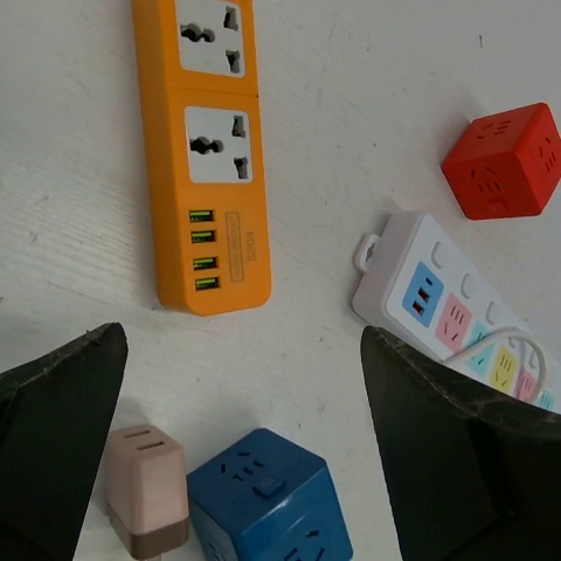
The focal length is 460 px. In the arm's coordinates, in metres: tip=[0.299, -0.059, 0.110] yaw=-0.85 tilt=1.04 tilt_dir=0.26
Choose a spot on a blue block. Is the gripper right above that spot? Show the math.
Blue block: at (264, 503)
Going straight down, the gripper lands at: (134, 319)
Offset right in the picture ≈ 0.042 m
Offset up in the picture ≈ -0.084 m
Picture right, in the arm's axes = (cos(yaw), sin(yaw)) = (cos(-0.85), sin(-0.85)) = (0.660, -0.751)
Picture up, in the arm's axes = (-sin(yaw), cos(yaw)) = (0.751, 0.660)
Move = offset right * picture right + offset up * picture up = 0.042 * (0.660, -0.751) + (-0.084) * (0.751, 0.660) = (-0.035, -0.087) m
New position = tip + move = (0.299, -0.059) + (-0.035, -0.087) = (0.264, -0.146) m
Distance to move = sqrt((-0.035)^2 + (-0.087)^2) = 0.094 m
Lined up (within 0.02 m)? 0.094 >= 0.02, so no
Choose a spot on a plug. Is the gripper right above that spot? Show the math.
Plug: at (145, 473)
Going straight down, the gripper lands at: (134, 319)
Offset right in the picture ≈ -0.009 m (measured in the arm's xy plane; from this camera angle, the point appears right of the landing spot)
Offset up in the picture ≈ -0.062 m
Picture right, in the arm's axes = (cos(yaw), sin(yaw)) = (cos(-0.85), sin(-0.85)) = (0.660, -0.751)
Picture up, in the arm's axes = (-sin(yaw), cos(yaw)) = (0.751, 0.660)
Move = offset right * picture right + offset up * picture up = -0.009 * (0.660, -0.751) + (-0.062) * (0.751, 0.660) = (-0.053, -0.034) m
New position = tip + move = (0.299, -0.059) + (-0.053, -0.034) = (0.246, -0.093) m
Distance to move = sqrt((-0.053)^2 + (-0.034)^2) = 0.063 m
Lined up (within 0.02 m)? 0.063 >= 0.02, so no
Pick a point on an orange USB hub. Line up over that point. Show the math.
Orange USB hub: at (194, 43)
Going straight down, the gripper lands at: (134, 319)
Offset right in the picture ≈ 0.014 m
Offset up in the picture ≈ 0.125 m
Picture right, in the arm's axes = (cos(yaw), sin(yaw)) = (cos(-0.85), sin(-0.85)) = (0.660, -0.751)
Picture up, in the arm's axes = (-sin(yaw), cos(yaw)) = (0.751, 0.660)
Move = offset right * picture right + offset up * picture up = 0.014 * (0.660, -0.751) + 0.125 * (0.751, 0.660) = (0.103, 0.072) m
New position = tip + move = (0.299, -0.059) + (0.103, 0.072) = (0.402, 0.013) m
Distance to move = sqrt(0.103^2 + 0.072^2) = 0.126 m
Lined up before moving (within 0.02 m)? 0.126 >= 0.02, so no
